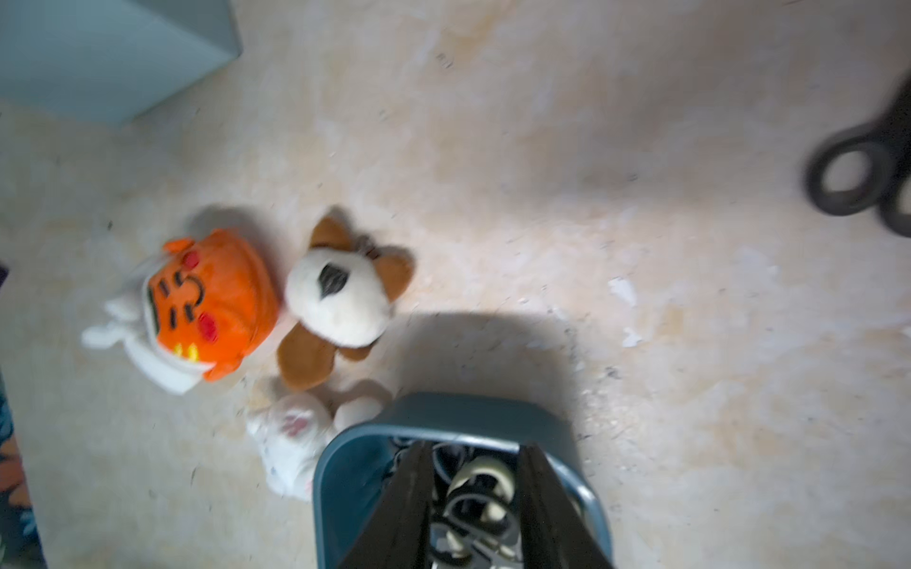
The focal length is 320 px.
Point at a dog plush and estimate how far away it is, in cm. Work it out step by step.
Position in the image: (343, 289)
Endpoints: (285, 288), (379, 337)
Span in pixels = √((379 − 285)² + (337 − 288)²) = 106 px
Actual span ≈ 6.6 cm
Depth = focal length × actual span / span in pixels = 320 × 6.6 / 106 = 19.9 cm
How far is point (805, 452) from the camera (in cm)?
18.2
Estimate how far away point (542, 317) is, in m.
0.21
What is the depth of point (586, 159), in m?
0.19
